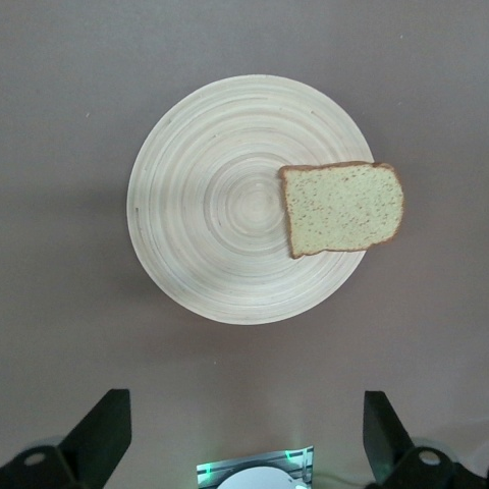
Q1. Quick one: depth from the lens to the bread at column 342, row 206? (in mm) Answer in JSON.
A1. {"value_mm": 476}

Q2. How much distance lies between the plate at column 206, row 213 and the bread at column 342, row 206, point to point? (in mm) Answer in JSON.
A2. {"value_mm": 165}

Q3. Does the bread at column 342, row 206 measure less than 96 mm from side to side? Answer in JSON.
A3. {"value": false}

